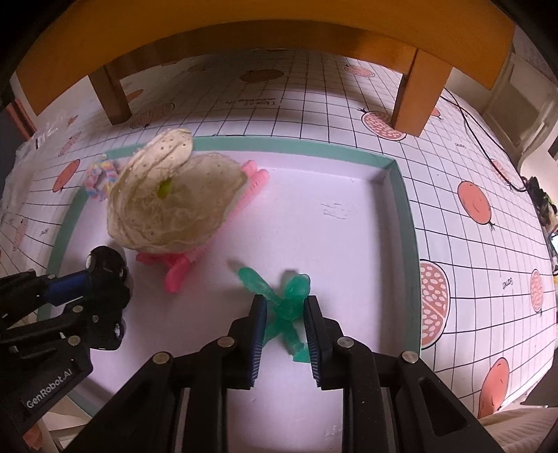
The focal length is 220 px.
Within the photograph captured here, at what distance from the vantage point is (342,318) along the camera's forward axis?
128 mm

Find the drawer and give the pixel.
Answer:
(398, 182)

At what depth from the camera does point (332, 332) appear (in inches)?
3.30

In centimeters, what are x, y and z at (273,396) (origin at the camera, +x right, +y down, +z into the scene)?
(-0.4, 10.1, 10.9)

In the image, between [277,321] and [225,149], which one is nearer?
[277,321]

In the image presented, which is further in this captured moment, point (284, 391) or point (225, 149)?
point (225, 149)

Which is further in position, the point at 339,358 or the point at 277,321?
the point at 277,321

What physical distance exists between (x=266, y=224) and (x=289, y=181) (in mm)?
43

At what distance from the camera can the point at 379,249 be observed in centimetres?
14.6

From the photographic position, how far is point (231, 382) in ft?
0.200

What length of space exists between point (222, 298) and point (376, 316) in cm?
10.3

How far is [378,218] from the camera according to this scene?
0.514 feet

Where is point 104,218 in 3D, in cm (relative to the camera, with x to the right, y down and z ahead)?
(-16.2, -1.8, 15.0)

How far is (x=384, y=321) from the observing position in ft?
0.412

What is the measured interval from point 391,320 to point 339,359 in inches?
3.11

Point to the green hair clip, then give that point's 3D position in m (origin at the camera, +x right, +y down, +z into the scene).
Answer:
(286, 303), at (0.004, 0.038, 0.121)

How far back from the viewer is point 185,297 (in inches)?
5.07

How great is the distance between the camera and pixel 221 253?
0.145 m

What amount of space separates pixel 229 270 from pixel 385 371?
0.111 metres
